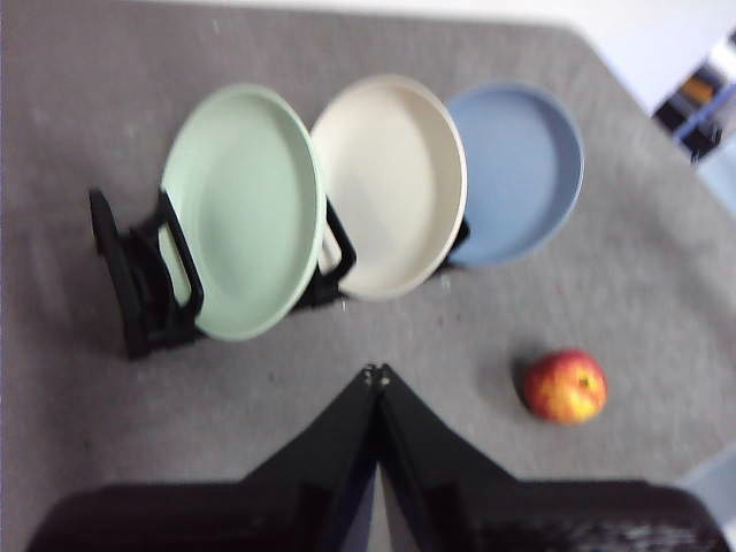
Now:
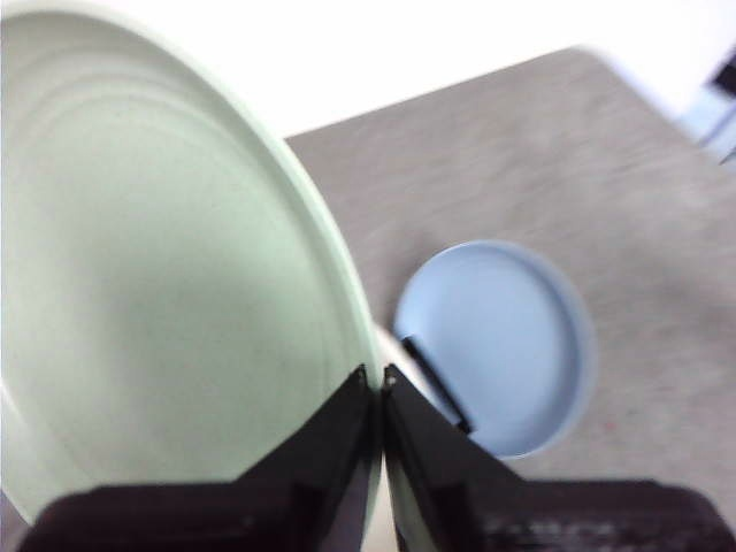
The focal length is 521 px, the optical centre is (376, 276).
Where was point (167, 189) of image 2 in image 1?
out of view
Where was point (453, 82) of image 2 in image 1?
[463, 12]
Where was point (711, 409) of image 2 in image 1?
[641, 299]
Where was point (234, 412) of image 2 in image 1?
out of view
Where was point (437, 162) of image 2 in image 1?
[441, 68]
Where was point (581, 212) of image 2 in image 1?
hidden
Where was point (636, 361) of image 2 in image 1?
[587, 252]
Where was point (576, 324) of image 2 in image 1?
[565, 157]
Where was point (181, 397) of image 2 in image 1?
out of view
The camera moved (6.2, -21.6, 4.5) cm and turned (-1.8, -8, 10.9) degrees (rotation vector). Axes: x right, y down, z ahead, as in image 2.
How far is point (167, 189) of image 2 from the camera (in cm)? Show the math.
Same point in image 1: out of view, so can't triangulate
Depth by eye ≈ 16.0 cm
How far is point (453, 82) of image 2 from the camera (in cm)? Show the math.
Same point in image 1: (463, 12)
Lens distortion: small
With the camera's turn undone = (463, 12) rotated by (1.8, 8, -10.9) degrees = (485, -36)
Disparity in y = -36 - 82 = -118 px
Pixels from centre = -36 - 276 = -312 px
Depth = (focal length * move down - pixels from centre * move ahead) / disparity = (521 * (-21.6) - (-312) * 4.5) / (-118) = (-11253.6 - (-1404)) / (-118) = -9849.6 / (-118) = 83.5 cm
